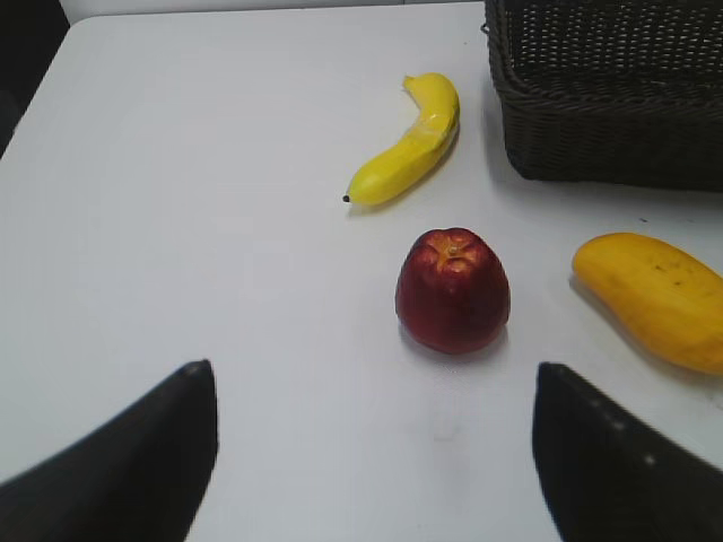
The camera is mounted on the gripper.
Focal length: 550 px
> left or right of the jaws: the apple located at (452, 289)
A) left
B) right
B) right
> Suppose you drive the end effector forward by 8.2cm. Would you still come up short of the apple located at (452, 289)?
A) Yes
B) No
A) Yes
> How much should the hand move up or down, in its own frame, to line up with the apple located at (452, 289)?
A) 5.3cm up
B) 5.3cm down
B) 5.3cm down
